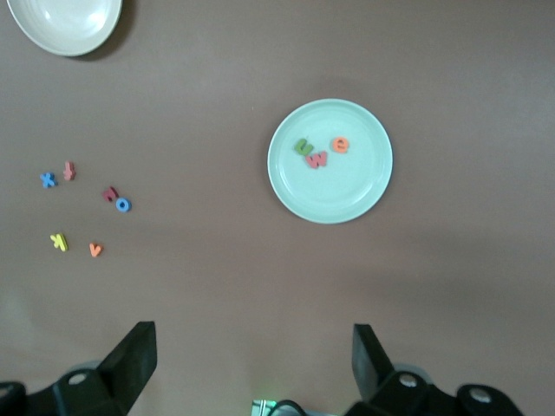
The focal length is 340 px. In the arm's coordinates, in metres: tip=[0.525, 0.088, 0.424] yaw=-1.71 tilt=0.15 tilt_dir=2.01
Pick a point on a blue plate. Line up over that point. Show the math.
Blue plate: pixel (334, 192)
Where the gripper would land: (302, 195)
Offset right in the picture ≈ 0.053 m
Offset up in the picture ≈ 0.005 m
Picture right, in the arm's axes = (cos(yaw), sin(yaw)) = (cos(-1.71), sin(-1.71)) = (-0.139, -0.990)
Picture up, in the arm's axes = (-sin(yaw), cos(yaw)) = (0.990, -0.139)
Move = offset right × picture right + offset up × picture up = 0.053 × (-0.139, -0.990) + 0.005 × (0.990, -0.139) = (-0.002, -0.053) m
New position = tip + move = (0.525, 0.088) + (-0.002, -0.053) = (0.523, 0.035) m
Distance to move = √((-0.002)² + (-0.053)²) = 0.053 m
Already lined up (within 0.02 m)? 0.053 ≥ 0.02, so no
